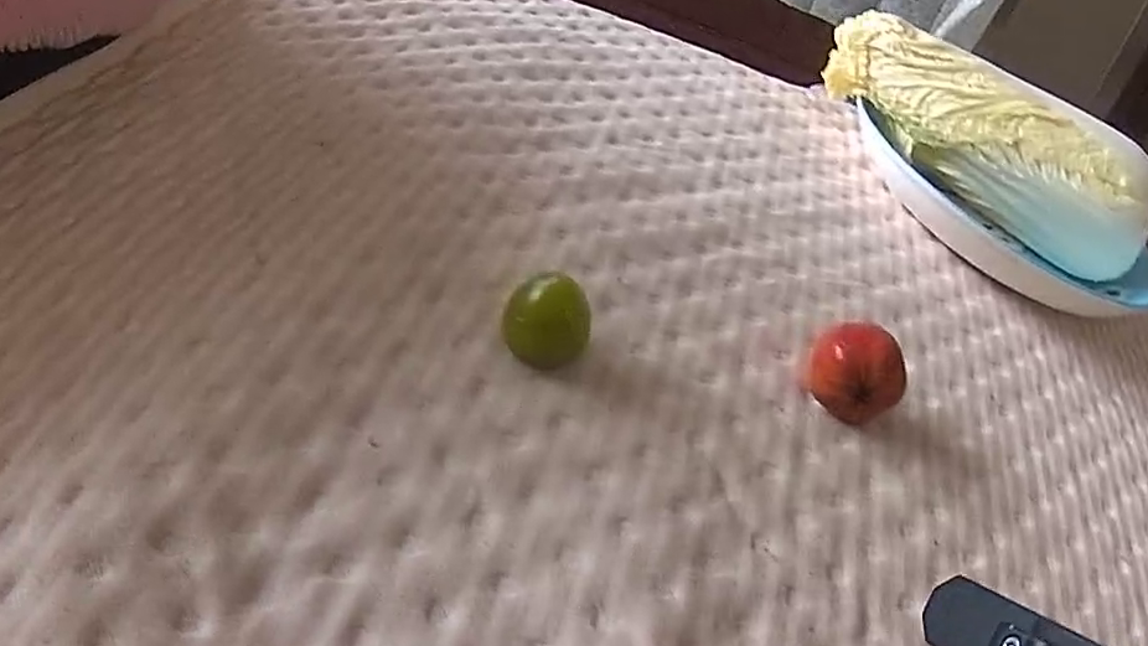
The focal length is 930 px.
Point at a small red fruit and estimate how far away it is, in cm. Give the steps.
Location: (858, 381)
Edges: (831, 327), (878, 415)
Size in pixels = √((878 - 831)² + (415 - 327)²) = 100 px
Actual size ≈ 3.3 cm
Distance = focal length × actual size / size in pixels = 930 × 3.3 / 100 = 30.7 cm
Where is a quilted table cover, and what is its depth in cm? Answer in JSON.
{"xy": [149, 392], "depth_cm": 22.9}
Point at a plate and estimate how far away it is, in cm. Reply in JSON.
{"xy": [962, 230], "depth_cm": 39.4}
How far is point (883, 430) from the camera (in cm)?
30.9
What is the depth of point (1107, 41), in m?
1.716
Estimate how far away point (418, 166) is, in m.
0.333
